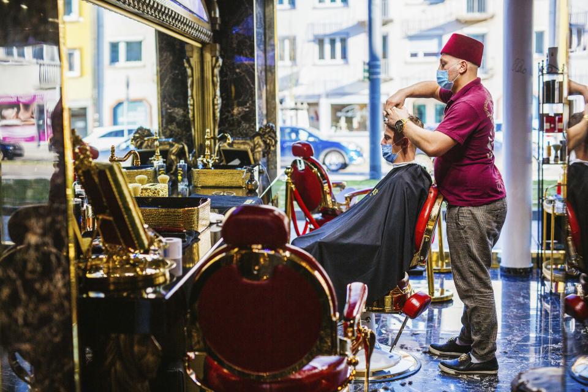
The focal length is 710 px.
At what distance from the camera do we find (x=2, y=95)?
5.70 ft

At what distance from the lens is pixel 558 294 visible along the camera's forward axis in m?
4.74

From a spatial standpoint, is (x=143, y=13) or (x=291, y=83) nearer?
(x=143, y=13)

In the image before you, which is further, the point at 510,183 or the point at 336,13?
the point at 336,13

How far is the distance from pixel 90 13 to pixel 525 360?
2.71 m

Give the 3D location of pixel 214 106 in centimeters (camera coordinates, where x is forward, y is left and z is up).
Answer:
(524, 59, 66)

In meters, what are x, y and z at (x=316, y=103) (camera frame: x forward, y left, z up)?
(6.62, -0.21, 0.87)

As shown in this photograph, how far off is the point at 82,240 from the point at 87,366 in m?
0.40

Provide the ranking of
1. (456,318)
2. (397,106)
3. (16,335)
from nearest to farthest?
(16,335)
(397,106)
(456,318)

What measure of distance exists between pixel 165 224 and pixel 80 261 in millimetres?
696

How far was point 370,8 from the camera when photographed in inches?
253

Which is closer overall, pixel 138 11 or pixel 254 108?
pixel 138 11

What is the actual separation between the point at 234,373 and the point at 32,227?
688 millimetres

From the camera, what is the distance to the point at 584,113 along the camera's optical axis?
1608 mm

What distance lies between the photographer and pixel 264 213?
1870 mm

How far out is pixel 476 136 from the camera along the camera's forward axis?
3.23 metres

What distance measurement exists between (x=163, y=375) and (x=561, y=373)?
139 centimetres

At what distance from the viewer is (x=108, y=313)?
2000 mm

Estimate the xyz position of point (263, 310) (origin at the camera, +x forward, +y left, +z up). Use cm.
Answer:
(194, 8, -31)

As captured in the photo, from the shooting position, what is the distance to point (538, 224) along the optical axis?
544 centimetres

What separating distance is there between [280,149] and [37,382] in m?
4.73

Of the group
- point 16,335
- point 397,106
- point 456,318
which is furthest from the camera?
point 456,318

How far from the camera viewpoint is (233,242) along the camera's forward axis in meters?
1.91
